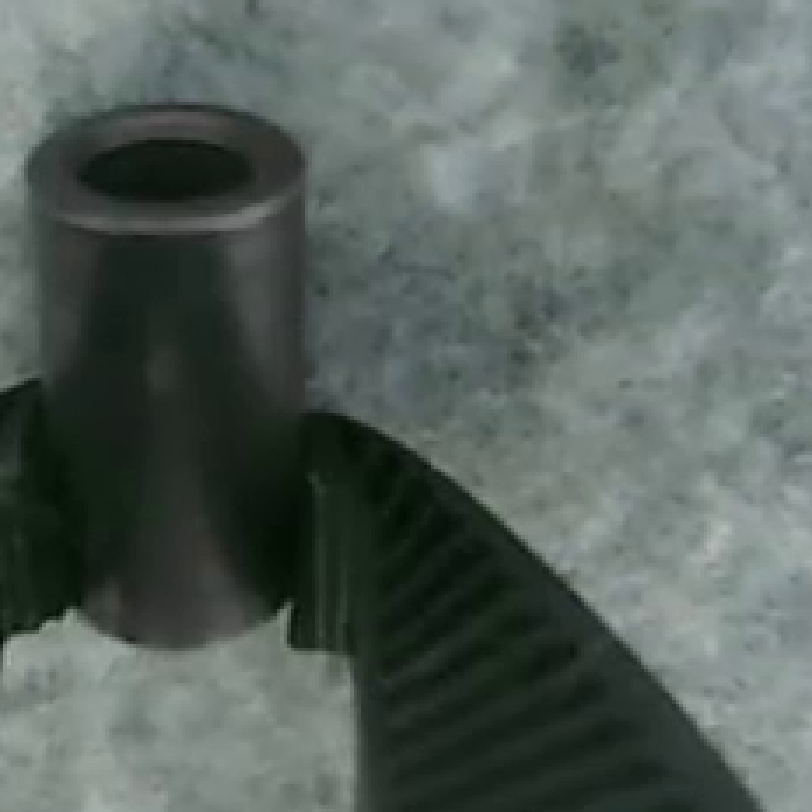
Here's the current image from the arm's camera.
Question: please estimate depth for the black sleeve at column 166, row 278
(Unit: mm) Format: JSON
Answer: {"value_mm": 102}

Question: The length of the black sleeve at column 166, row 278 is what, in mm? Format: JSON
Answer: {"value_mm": 39}

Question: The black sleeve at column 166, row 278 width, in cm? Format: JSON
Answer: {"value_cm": 1.9}

